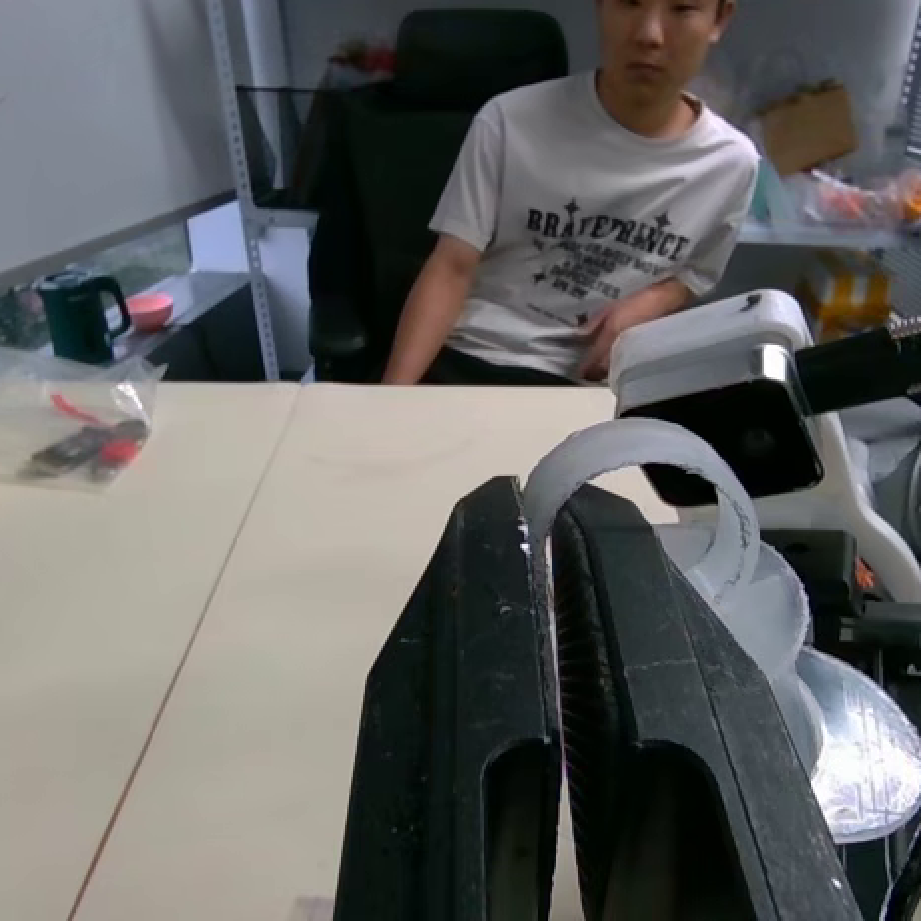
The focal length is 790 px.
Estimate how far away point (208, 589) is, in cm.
47.6
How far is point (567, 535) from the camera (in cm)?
8.7
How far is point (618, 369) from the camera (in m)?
0.19
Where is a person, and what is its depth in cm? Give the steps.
Position in the image: (622, 182)
Endpoints: (463, 142), (739, 230)
Size in pixels = sqrt((739 - 463)^2 + (230 - 142)^2) = 290 px
Physical size: about 43.1 cm
Depth = focal length * physical size / size in pixels = 790 * 43.1 / 290 = 117.4 cm
